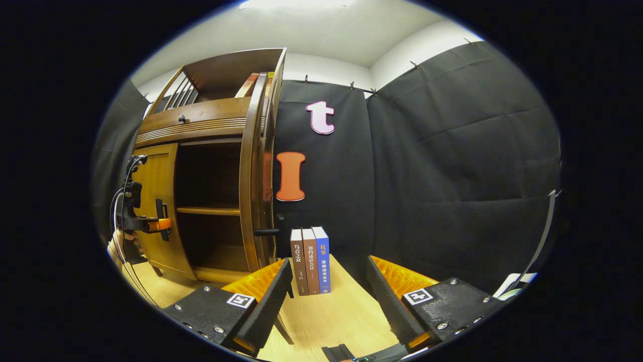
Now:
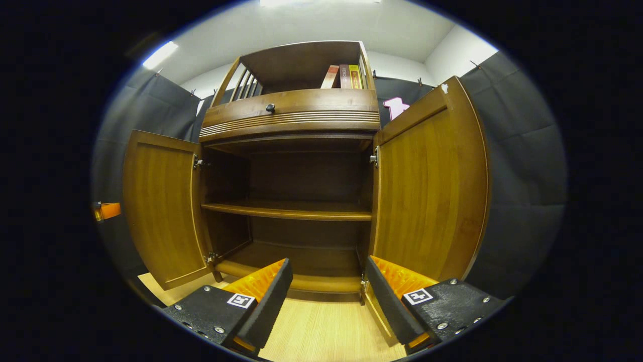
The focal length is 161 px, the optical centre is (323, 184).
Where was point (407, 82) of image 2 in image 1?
[338, 86]
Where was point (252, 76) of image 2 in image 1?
[189, 83]
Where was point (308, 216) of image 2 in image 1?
[201, 211]
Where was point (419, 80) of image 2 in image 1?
[351, 84]
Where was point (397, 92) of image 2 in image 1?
[323, 96]
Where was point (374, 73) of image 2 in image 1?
[306, 78]
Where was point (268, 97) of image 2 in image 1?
[184, 108]
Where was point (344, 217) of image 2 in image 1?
[229, 212]
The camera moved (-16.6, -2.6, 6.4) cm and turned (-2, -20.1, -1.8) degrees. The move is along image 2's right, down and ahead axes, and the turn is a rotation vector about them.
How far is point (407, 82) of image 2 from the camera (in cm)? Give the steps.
In image 1: (338, 86)
Lens distortion: too large to triangulate
Estimated depth ~ 93.9 cm
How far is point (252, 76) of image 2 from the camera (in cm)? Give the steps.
In image 1: (189, 83)
Lens distortion: too large to triangulate
Estimated depth ~ 71.7 cm
